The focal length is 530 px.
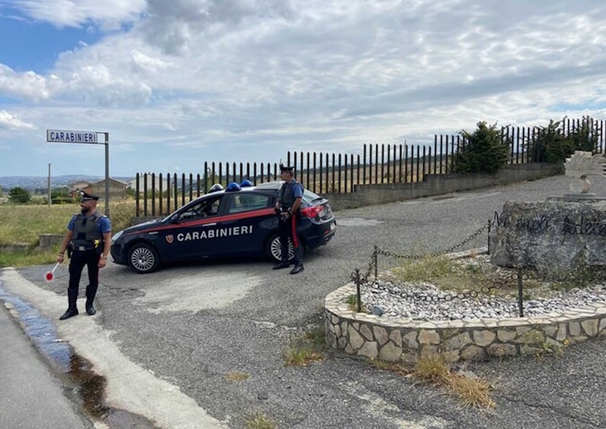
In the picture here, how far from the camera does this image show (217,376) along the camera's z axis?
500cm

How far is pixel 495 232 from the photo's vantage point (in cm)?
750

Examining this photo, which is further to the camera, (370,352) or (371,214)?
(371,214)

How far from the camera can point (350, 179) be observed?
1753cm

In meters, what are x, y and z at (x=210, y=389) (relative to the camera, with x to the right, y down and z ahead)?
(-0.82, 1.56, 4.71)

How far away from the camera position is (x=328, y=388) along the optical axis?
4.55 meters

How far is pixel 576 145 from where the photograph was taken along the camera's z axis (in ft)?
66.1

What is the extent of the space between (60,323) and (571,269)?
22.1 feet

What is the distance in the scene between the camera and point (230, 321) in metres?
6.61

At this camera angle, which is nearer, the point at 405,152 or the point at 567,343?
the point at 567,343

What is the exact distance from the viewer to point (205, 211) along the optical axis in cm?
991

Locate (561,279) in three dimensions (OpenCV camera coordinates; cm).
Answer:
(321, 80, 659)

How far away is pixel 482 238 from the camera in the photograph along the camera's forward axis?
10117 mm

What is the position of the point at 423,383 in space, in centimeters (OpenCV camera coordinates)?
(101, 142, 445)

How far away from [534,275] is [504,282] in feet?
1.88

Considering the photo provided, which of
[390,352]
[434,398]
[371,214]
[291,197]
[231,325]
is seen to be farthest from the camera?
[371,214]

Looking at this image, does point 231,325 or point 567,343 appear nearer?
point 567,343

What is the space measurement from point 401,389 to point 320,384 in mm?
708

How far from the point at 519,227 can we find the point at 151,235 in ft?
21.2

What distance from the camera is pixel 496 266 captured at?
24.3 feet

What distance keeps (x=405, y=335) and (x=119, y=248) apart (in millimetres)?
6974

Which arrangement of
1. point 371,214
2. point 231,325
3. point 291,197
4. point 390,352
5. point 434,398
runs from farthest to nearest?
point 371,214 > point 291,197 > point 231,325 > point 390,352 > point 434,398

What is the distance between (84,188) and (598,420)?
8.26m
